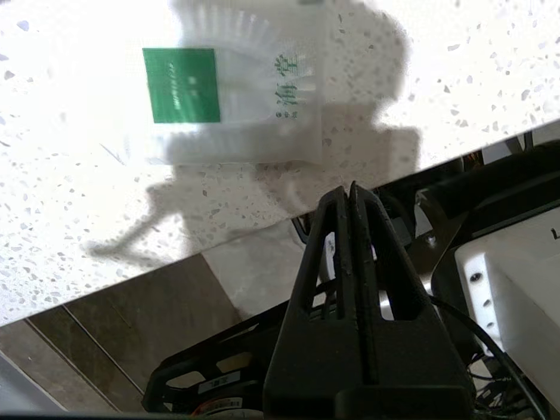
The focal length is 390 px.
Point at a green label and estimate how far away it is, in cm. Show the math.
Position in the image: (182, 82)
Opposite edges: (178, 48), (185, 122)
Span in the image = √((185 − 178)² + (122 − 48)²) = 74 px
True span ≈ 2.9 cm
Depth = focal length × true span ÷ span in the image = 390 × 2.9 ÷ 74 = 15.3 cm
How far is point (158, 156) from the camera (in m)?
0.17
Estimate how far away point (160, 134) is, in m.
0.17
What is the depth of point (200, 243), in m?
0.20
